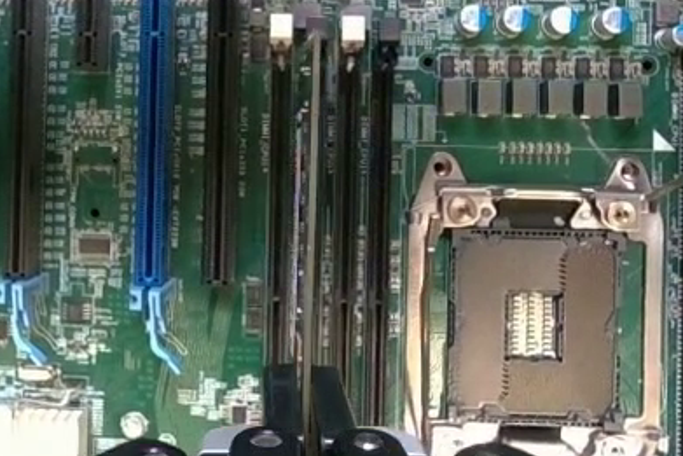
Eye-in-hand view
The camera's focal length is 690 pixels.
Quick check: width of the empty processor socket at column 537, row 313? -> 4.8 cm
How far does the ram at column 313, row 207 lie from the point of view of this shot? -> 20.9 cm
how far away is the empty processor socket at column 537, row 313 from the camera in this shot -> 20.8 cm
